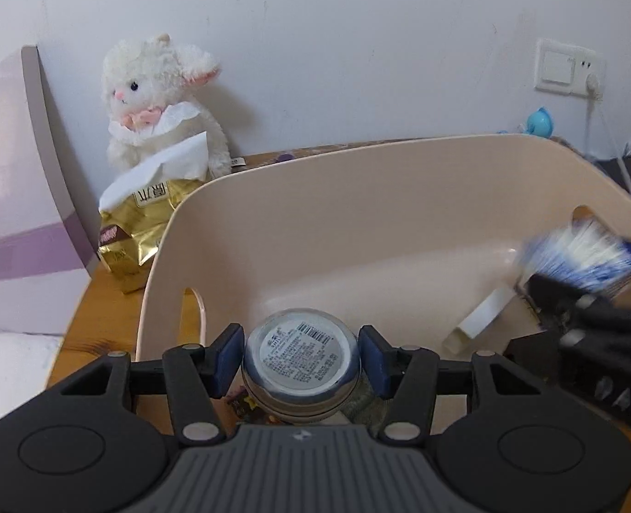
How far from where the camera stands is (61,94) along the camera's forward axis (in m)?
0.39

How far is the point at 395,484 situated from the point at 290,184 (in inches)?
7.92

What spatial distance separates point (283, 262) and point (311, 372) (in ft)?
0.48

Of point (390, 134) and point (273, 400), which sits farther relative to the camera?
point (390, 134)

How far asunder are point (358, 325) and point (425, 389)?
7.10 inches

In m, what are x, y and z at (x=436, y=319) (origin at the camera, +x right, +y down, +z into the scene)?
(0.094, 0.049, 0.253)

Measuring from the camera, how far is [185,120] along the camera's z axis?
0.33 meters

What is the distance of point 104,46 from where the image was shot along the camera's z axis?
354mm

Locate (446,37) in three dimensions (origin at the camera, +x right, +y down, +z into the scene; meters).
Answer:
(0.187, -0.306, 0.386)

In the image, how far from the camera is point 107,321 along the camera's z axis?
286mm

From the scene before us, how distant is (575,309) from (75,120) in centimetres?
62.7

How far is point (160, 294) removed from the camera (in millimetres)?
153

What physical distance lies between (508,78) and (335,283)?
437mm

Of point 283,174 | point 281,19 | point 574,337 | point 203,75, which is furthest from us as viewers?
point 281,19

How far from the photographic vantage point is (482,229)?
0.28 meters

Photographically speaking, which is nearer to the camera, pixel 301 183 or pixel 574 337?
pixel 574 337

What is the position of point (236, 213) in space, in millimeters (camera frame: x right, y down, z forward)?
(-54, -29, 229)

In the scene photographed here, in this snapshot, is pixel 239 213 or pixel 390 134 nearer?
pixel 239 213

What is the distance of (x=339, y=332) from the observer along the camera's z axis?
140 mm

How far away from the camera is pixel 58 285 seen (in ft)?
1.64

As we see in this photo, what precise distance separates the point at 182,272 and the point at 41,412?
0.14m

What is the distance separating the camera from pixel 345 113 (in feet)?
1.52

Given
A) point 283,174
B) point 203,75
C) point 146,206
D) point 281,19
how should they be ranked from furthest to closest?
point 281,19
point 203,75
point 146,206
point 283,174
